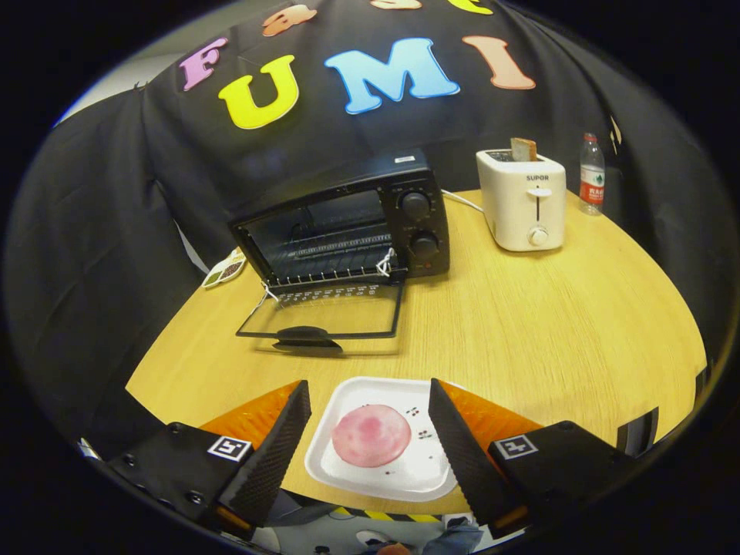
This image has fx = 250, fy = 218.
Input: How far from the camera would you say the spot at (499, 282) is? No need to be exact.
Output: About 34 centimetres.
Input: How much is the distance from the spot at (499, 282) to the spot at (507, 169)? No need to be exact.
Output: Close to 20 centimetres.
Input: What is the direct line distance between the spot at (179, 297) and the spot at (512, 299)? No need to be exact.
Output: Around 116 centimetres.
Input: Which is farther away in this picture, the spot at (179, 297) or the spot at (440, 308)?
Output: That would be the spot at (179, 297).
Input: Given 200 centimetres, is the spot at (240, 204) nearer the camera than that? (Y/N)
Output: Y.
